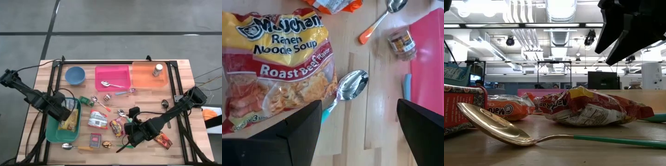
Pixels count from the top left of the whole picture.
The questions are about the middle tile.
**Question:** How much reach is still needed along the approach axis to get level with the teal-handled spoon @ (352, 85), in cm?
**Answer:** 11.0 cm

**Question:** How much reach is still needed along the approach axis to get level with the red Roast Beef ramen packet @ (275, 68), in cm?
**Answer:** 3.7 cm

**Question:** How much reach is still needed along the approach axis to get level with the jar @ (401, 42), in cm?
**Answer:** 18.9 cm

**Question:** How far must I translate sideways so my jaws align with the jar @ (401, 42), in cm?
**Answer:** Right 8.6 cm

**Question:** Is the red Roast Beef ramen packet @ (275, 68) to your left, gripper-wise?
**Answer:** Yes

